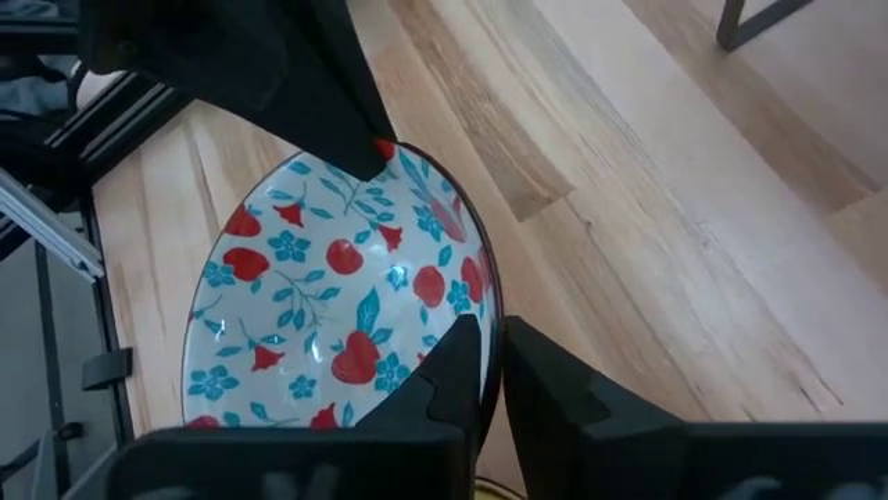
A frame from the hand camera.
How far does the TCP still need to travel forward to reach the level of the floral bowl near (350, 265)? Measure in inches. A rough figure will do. The forward offset of the floral bowl near (350, 265) from the gripper's fingertips along the gripper's pointing direction is 2 inches.
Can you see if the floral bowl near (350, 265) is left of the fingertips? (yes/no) Yes.
